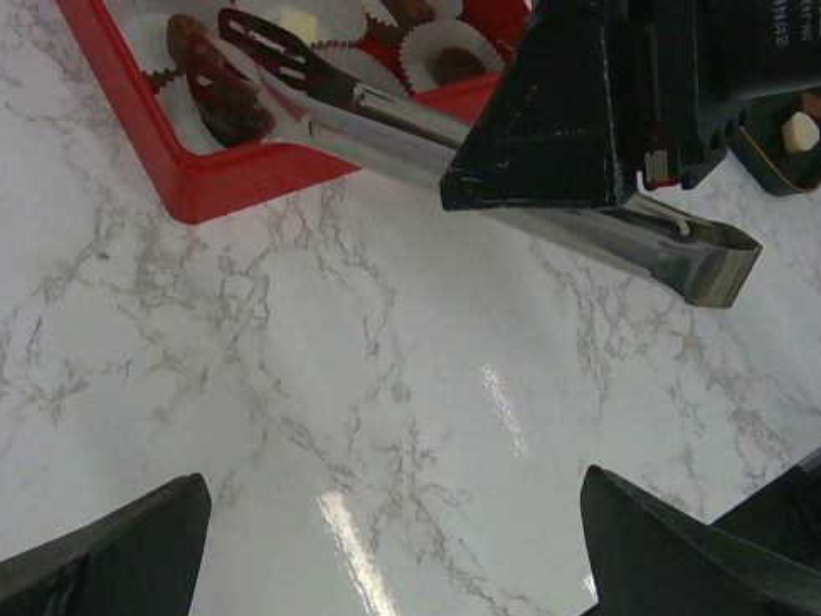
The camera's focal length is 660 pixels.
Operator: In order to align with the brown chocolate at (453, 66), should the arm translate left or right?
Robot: Right, no doubt.
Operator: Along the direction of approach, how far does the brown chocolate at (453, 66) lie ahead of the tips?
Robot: Approx. 37.0cm.
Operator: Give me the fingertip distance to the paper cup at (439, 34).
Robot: Around 38.1cm, I'd say.
